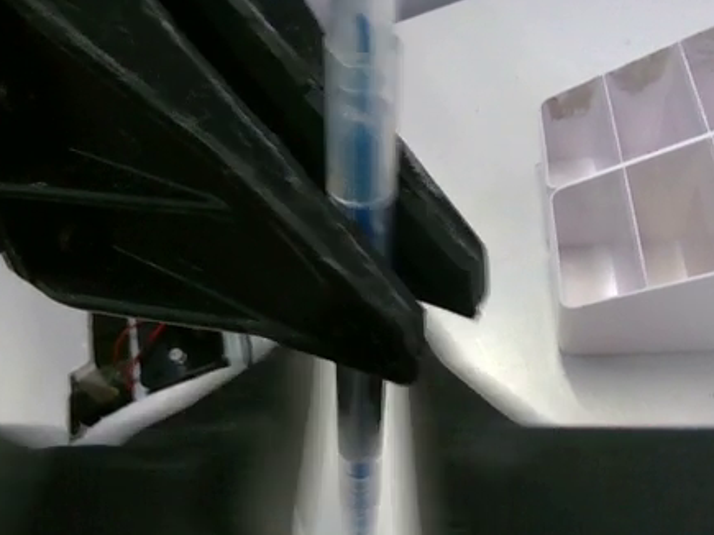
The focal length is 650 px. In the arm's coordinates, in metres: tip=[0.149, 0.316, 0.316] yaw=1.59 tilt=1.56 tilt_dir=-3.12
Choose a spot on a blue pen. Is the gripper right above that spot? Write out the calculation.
Blue pen: at (360, 36)
Going straight down, the gripper lands at: (358, 320)
Gap right in the picture ≈ 0.018 m
Gap up in the picture ≈ -0.009 m, after correcting for the viewing angle (in raw pixels, the point is above the landing spot)
Picture right, in the arm's axes = (cos(yaw), sin(yaw)) = (cos(1.59), sin(1.59)) = (-0.019, 1.000)
Picture up, in the arm's axes = (-sin(yaw), cos(yaw)) = (-1.000, -0.019)
Move = gap right × picture right + gap up × picture up = 0.018 × (-0.019, 1.000) + (-0.009) × (-1.000, -0.019) = (0.009, 0.018) m
Target = tip + move = (0.149, 0.316) + (0.009, 0.018) = (0.158, 0.334) m
Length of the move = √(0.009² + 0.018²) = 0.02012 m
Lined up (within 0.02 m)? 0.02012 ≥ 0.02, so no
